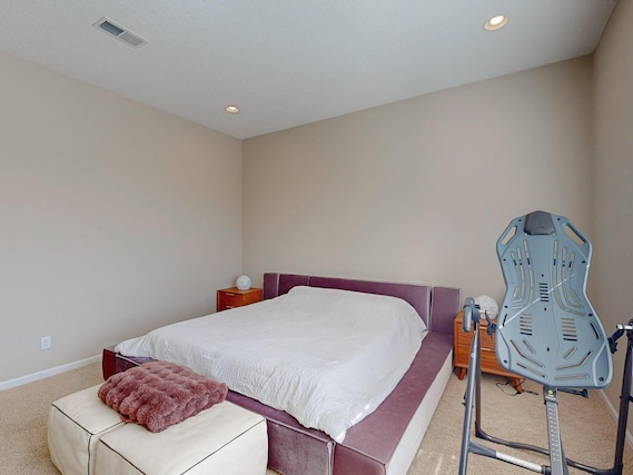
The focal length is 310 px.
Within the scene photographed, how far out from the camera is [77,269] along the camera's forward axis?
308 cm

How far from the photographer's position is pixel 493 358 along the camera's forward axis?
8.63ft

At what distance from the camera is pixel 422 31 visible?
91.8 inches

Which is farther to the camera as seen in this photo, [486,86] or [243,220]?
[243,220]

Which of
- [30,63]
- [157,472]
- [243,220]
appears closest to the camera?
[157,472]

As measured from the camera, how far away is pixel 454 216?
3.17 metres

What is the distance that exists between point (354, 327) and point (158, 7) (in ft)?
9.02

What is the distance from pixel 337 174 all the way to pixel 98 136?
261 centimetres

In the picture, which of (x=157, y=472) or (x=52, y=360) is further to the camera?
(x=52, y=360)

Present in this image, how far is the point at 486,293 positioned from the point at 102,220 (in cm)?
393

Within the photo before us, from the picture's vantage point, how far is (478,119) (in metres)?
3.07

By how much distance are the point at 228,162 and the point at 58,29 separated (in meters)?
2.44

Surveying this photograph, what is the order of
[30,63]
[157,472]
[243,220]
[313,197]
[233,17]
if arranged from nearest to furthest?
1. [157,472]
2. [233,17]
3. [30,63]
4. [313,197]
5. [243,220]

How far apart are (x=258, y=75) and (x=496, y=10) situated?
195 cm

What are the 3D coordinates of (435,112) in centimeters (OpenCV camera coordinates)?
(124, -130, 327)

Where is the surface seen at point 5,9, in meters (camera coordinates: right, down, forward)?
(-2.12, -1.55, 2.13)

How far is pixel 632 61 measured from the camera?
1.89 m

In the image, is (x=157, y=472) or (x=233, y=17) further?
(x=233, y=17)

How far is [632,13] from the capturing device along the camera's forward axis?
6.17ft

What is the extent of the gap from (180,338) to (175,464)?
1.12 meters

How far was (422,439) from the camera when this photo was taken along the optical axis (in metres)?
1.94

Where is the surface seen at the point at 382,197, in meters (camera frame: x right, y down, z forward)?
(0.75, -0.46, 3.59)

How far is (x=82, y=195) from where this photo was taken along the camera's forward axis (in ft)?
10.2
